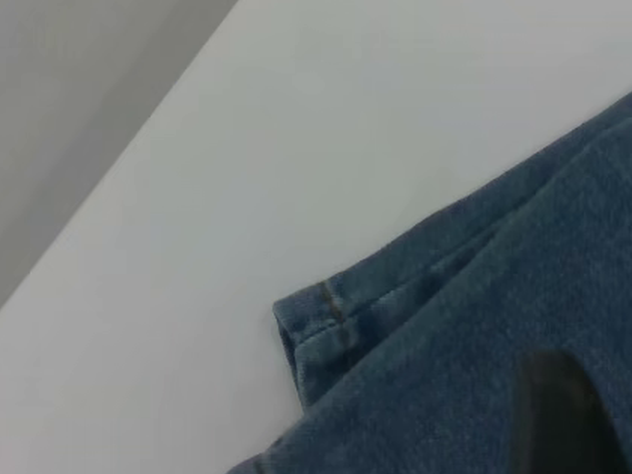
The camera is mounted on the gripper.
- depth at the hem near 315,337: 26.7 cm
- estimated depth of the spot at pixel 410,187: 27.6 cm
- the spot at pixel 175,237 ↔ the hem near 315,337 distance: 6.1 cm
